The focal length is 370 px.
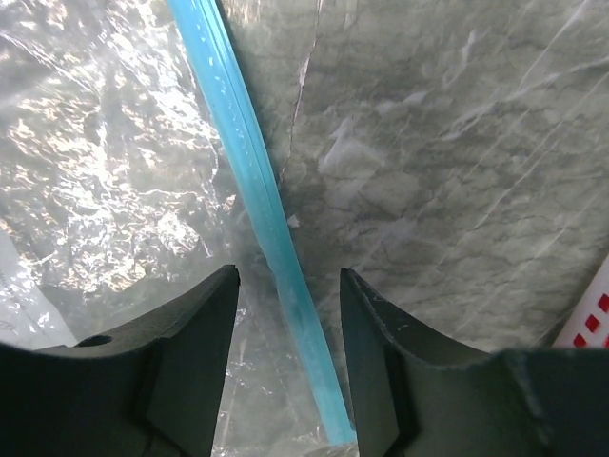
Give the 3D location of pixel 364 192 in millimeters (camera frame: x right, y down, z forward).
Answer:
(25, -15, 149)

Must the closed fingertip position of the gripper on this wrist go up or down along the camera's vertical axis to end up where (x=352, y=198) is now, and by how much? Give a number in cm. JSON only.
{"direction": "up", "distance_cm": 3.1}

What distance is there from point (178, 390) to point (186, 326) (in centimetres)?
1.4

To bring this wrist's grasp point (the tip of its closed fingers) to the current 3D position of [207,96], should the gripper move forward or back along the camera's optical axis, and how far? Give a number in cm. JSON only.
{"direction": "back", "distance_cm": 1.8}

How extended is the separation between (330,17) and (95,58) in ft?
0.265

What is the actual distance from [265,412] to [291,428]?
0.019 meters

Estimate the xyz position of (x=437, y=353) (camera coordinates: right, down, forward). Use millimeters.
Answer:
(25, 23, 69)

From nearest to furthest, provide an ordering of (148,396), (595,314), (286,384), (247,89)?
(148,396) < (247,89) < (595,314) < (286,384)

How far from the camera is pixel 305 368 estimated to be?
18.8 cm

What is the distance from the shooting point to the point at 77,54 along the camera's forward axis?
0.124 m

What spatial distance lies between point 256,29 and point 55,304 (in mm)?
145

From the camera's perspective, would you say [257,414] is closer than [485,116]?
No

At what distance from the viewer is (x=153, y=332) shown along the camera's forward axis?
0.081 m

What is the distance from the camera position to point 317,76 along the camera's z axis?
0.130m

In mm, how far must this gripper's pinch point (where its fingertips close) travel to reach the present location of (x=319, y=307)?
32

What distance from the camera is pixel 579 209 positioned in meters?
0.157

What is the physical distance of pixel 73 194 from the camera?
145 mm

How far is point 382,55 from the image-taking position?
12.8 centimetres

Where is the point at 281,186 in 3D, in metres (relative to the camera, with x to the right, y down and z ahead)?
(-0.009, -0.018, 0.147)

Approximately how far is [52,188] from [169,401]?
10.9 centimetres

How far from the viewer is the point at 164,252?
0.157 meters

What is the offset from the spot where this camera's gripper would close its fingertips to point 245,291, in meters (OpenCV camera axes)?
(-0.020, 0.010, 0.018)

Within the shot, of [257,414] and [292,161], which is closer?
[292,161]

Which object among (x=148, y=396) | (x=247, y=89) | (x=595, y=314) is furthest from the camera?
(x=595, y=314)

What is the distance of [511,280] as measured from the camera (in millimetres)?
170

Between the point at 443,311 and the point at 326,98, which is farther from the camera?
the point at 443,311

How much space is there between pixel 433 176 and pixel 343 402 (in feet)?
0.424
